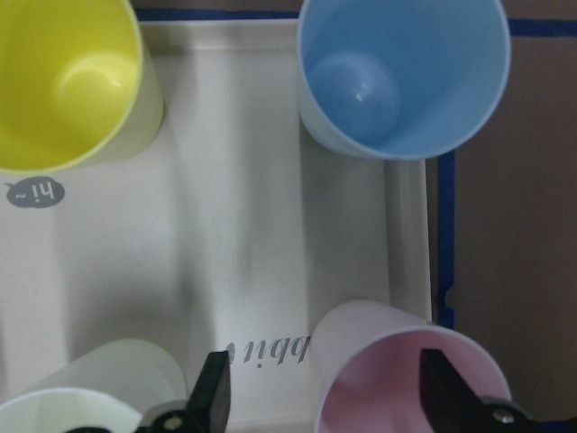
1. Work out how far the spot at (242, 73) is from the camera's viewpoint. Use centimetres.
22.3 centimetres
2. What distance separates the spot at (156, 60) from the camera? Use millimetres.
218 millimetres
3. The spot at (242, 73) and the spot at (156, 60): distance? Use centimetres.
4.5 centimetres
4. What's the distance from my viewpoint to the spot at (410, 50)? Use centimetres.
19.8 centimetres
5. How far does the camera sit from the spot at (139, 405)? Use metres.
0.155 metres
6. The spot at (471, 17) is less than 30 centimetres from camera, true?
yes
